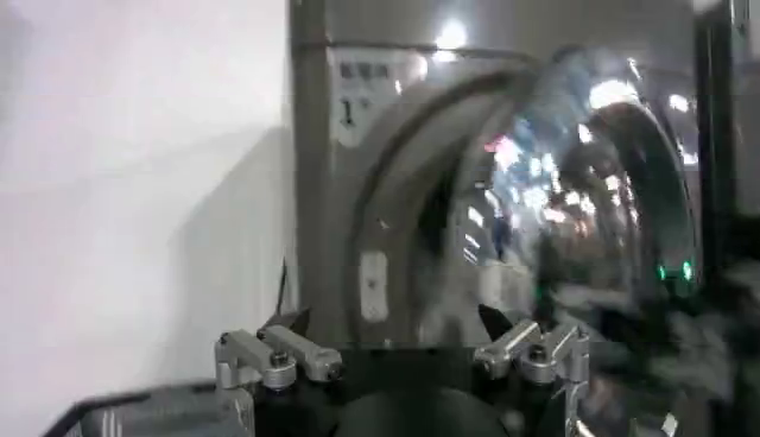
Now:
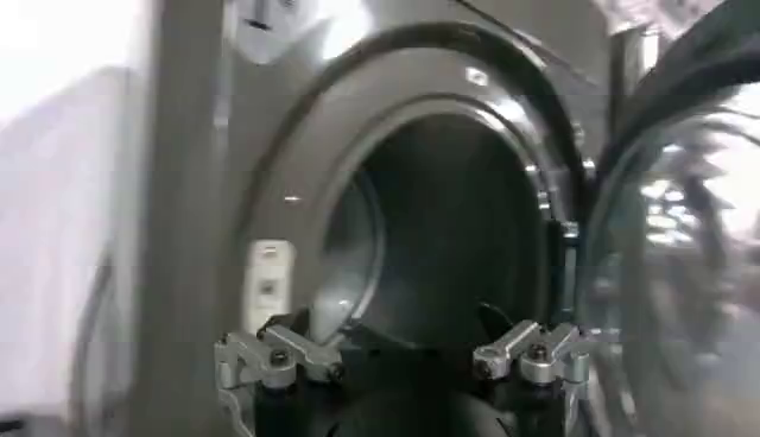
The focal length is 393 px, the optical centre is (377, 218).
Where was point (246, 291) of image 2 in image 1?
[360, 285]
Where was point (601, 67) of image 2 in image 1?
[688, 51]
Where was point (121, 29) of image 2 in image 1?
[280, 99]
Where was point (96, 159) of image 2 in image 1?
[274, 197]
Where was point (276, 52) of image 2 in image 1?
[361, 136]
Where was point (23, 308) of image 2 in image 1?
[243, 304]
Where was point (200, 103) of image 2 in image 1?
[320, 177]
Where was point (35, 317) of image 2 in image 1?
[249, 311]
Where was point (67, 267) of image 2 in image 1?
[264, 276]
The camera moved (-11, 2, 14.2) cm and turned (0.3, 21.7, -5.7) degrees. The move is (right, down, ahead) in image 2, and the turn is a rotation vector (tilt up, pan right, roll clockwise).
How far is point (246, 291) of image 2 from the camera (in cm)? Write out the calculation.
Match in image 1: (360, 285)
Lens distortion: small
Corrected for the turn = (360, 285) rotated by (-0.3, -21.7, 5.7) degrees = (193, 284)
Disparity in x = 193 - 246 = -53 px
Pixels from centre = 193 - 377 = -184 px
Depth = (focal length · move right - pixels from centre · move ahead) / disparity = (393 · (-11) - (-184) · 14.2) / (-53) = (-4323 - (-2612.8)) / (-53) = -1710.2 / (-53) = 32.3 cm
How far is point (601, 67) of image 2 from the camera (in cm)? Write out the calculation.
Match in image 1: (688, 51)
Lens distortion: small
Corrected for the turn = (688, 51) rotated by (-0.3, -21.7, 5.7) degrees = (506, 103)
Disparity in x = 506 - 601 = -95 px
Pixels from centre = 506 - 377 = 129 px
Depth = (focal length · move right - pixels from centre · move ahead) / disparity = (393 · (-11) - 129 · 14.2) / (-95) = (-4323 - 1831.8) / (-95) = -6154.8 / (-95) = 64.8 cm
